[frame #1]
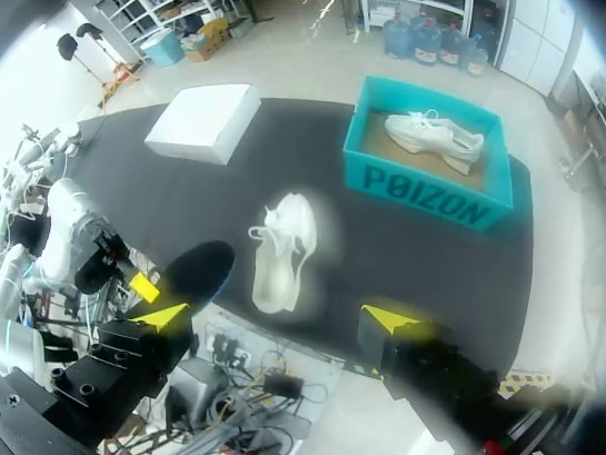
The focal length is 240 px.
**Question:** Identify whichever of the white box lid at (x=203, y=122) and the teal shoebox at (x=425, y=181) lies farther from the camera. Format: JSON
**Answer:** {"value": "white box lid"}

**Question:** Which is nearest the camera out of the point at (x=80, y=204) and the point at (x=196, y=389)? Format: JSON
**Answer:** {"value": "point at (x=80, y=204)"}

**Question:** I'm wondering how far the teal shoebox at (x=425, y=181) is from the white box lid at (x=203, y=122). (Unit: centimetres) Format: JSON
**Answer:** {"value_cm": 67.1}

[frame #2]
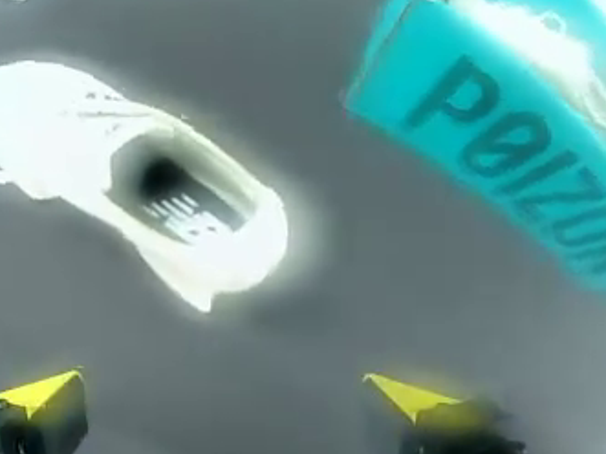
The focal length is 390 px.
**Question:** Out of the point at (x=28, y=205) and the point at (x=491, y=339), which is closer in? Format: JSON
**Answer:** {"value": "point at (x=28, y=205)"}

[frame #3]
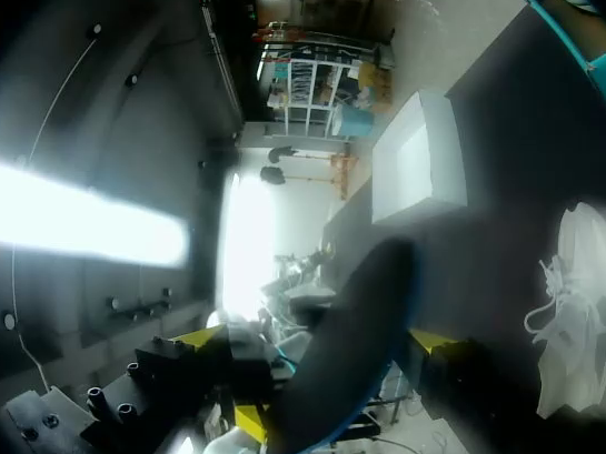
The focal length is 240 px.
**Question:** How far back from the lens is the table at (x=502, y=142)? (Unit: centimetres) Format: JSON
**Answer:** {"value_cm": 29.5}

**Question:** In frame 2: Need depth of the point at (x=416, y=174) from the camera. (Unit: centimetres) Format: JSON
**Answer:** {"value_cm": 36.1}

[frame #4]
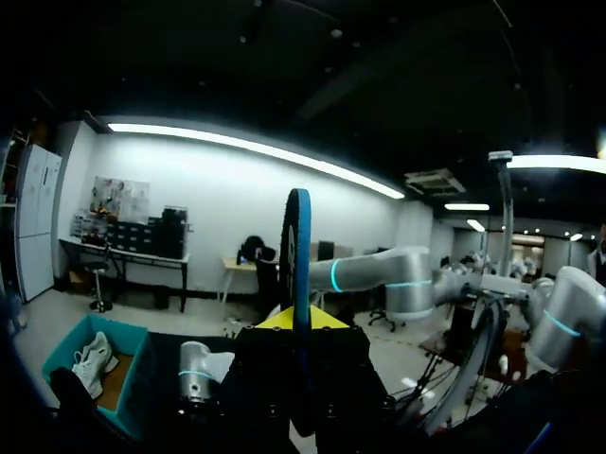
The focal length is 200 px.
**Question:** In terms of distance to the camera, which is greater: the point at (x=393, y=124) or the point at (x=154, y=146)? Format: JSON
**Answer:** {"value": "point at (x=393, y=124)"}

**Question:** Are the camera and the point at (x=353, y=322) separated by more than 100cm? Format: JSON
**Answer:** {"value": true}

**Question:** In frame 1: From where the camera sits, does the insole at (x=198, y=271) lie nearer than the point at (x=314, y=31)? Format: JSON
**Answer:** {"value": true}

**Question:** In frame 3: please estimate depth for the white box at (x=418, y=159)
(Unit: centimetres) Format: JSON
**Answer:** {"value_cm": 53.1}

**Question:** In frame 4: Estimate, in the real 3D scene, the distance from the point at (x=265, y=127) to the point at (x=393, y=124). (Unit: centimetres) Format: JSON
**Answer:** {"value_cm": 214.6}

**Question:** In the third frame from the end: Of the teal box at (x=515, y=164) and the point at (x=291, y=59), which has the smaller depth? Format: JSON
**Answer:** {"value": "teal box at (x=515, y=164)"}

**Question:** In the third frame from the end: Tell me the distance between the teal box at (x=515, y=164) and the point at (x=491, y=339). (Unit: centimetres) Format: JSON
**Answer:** {"value_cm": 16.9}

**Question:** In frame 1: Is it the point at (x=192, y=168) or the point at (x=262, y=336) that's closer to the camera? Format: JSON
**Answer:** {"value": "point at (x=192, y=168)"}

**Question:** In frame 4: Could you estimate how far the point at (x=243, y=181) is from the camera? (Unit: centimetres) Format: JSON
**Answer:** {"value_cm": 304.0}

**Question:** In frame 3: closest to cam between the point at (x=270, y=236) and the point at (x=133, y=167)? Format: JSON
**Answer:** {"value": "point at (x=133, y=167)"}

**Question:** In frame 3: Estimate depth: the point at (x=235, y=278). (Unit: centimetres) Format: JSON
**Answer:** {"value_cm": 439.8}

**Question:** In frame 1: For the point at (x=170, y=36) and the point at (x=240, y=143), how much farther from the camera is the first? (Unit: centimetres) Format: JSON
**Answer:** {"value_cm": 155.0}

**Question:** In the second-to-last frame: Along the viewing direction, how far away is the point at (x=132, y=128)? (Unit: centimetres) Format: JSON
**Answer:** {"value_cm": 203.6}

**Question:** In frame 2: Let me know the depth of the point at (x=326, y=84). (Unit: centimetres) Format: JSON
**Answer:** {"value_cm": 36.0}

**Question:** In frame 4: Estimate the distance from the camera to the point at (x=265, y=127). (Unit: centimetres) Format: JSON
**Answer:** {"value_cm": 283.6}

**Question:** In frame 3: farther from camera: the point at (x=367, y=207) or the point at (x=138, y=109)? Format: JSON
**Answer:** {"value": "point at (x=138, y=109)"}

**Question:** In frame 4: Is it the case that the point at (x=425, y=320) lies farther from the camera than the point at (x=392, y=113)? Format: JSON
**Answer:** {"value": true}

